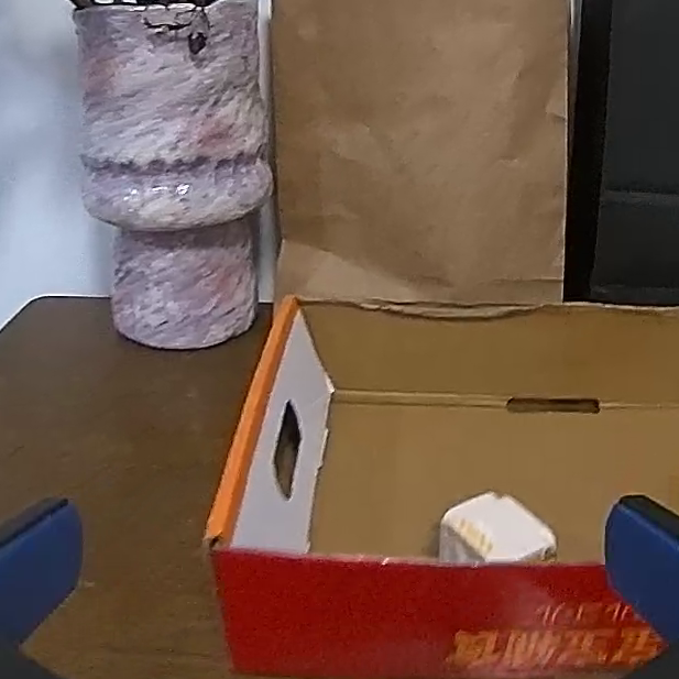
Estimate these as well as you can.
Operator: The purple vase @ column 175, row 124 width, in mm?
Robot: 125 millimetres.
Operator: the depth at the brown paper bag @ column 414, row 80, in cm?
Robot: 54.0 centimetres.
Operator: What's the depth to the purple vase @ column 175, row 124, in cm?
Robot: 50.2 centimetres.
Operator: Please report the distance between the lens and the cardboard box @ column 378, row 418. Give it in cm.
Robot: 49.1 centimetres.
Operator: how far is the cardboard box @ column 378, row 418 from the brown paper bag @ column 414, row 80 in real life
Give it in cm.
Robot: 22.6 centimetres.
